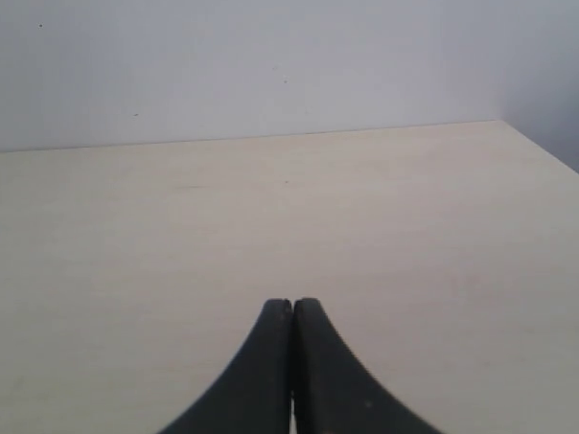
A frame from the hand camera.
larger camera distance the point at <27, 278> or the point at <550, 161> - The point at <550, 161>
larger camera distance the point at <412, 28> or the point at <150, 398> - The point at <412, 28>
larger camera distance the point at <16, 87> or the point at <25, 288> - The point at <16, 87>
depth to the point at <539, 433> - 30.5 centimetres
true distance the point at <150, 398> to the point at <539, 433> - 25.4 centimetres
